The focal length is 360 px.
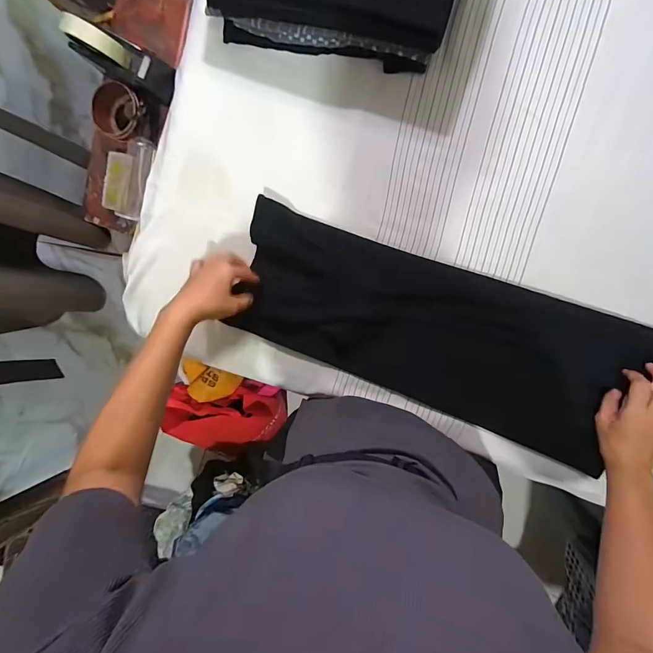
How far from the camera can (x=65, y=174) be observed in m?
0.846

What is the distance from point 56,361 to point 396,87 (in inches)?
35.09

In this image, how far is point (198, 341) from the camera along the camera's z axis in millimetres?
642

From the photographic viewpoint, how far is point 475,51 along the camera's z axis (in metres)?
0.482

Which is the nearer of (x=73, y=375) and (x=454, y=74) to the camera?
(x=454, y=74)

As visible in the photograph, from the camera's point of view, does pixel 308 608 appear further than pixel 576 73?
No

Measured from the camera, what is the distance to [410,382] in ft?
2.758

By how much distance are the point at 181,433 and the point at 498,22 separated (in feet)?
4.009

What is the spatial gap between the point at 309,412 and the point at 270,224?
29.9cm

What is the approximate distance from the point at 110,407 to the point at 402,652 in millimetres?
361

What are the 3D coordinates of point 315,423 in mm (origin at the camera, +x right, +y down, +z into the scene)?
(-14, 133, 499)

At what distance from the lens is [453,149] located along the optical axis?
514 mm

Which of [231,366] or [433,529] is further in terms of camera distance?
[231,366]

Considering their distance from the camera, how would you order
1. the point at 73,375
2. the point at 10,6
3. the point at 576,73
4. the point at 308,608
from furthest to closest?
the point at 73,375
the point at 10,6
the point at 576,73
the point at 308,608

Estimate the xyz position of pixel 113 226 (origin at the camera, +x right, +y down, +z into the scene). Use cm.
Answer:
(-40.8, -19.3, 68.8)

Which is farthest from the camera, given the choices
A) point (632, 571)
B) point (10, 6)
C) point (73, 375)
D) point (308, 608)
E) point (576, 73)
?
point (73, 375)

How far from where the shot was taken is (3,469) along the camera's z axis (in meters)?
0.763

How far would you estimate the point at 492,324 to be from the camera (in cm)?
75.6

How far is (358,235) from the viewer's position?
22.55 inches

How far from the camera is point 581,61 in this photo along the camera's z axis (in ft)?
1.482

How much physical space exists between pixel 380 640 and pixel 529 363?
57.4cm

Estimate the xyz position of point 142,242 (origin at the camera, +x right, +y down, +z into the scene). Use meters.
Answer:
(-0.312, -0.145, 0.611)

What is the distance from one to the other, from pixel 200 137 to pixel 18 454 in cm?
75.7
